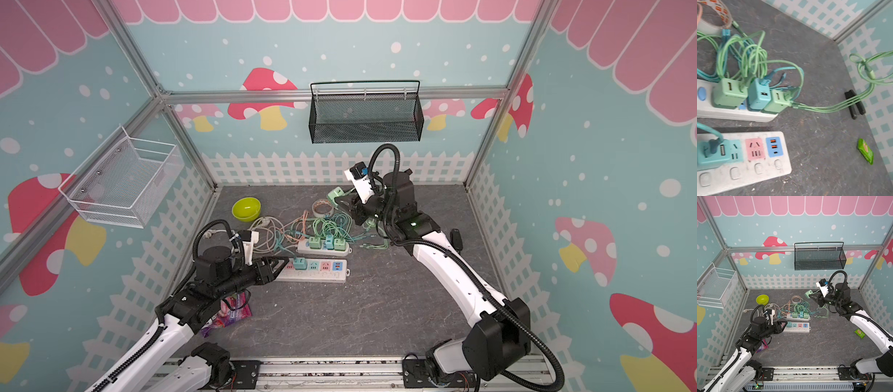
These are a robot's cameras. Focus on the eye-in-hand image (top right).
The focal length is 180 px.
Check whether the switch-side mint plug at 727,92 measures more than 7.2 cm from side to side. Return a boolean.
False
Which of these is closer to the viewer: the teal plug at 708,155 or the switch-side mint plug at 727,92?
teal plug
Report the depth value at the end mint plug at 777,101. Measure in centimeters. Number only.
30.4
